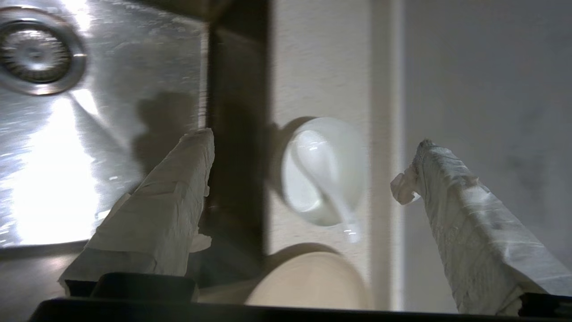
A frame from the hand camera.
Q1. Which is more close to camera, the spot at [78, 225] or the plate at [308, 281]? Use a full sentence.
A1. The spot at [78, 225] and the plate at [308, 281] differ in depth, and the closer of them is the plate at [308, 281].

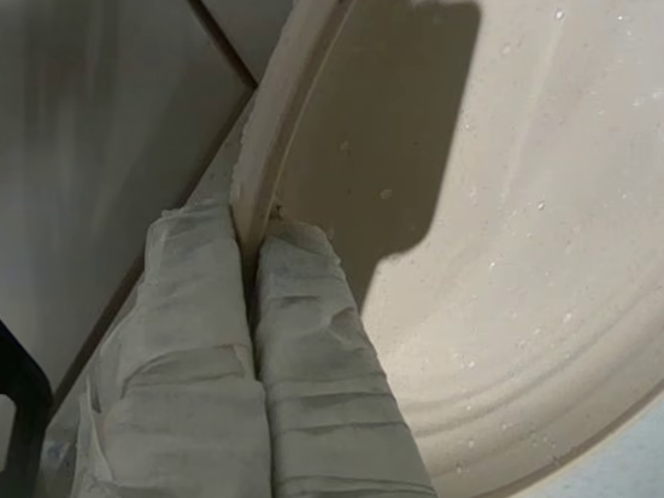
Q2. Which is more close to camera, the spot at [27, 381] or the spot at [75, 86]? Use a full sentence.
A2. The spot at [27, 381] and the spot at [75, 86] differ in depth, and the closer of them is the spot at [27, 381].

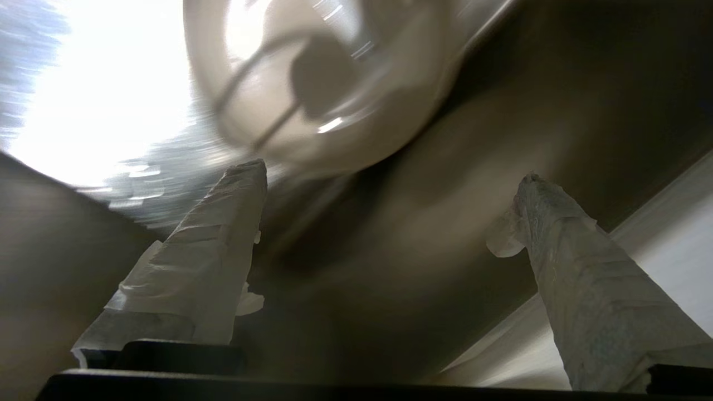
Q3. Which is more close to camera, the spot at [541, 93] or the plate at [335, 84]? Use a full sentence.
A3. The spot at [541, 93] and the plate at [335, 84] differ in depth, and the closer of them is the spot at [541, 93].

